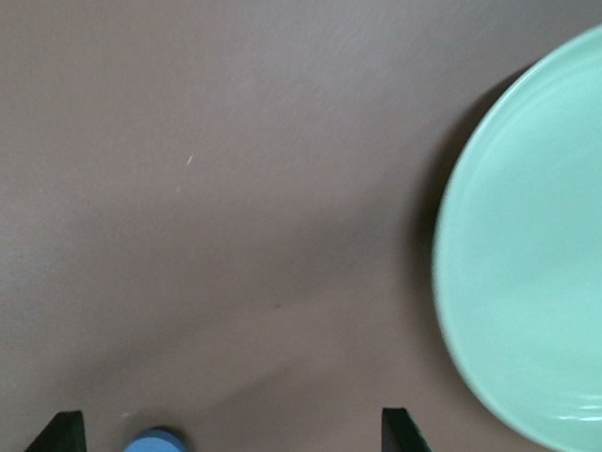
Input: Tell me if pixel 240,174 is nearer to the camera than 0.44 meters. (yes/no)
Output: yes
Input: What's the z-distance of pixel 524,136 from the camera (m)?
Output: ~0.237 meters
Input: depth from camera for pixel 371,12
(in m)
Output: ~0.227 meters
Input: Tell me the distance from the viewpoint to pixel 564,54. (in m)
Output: ~0.212 meters
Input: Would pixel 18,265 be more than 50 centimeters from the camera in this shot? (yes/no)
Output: no
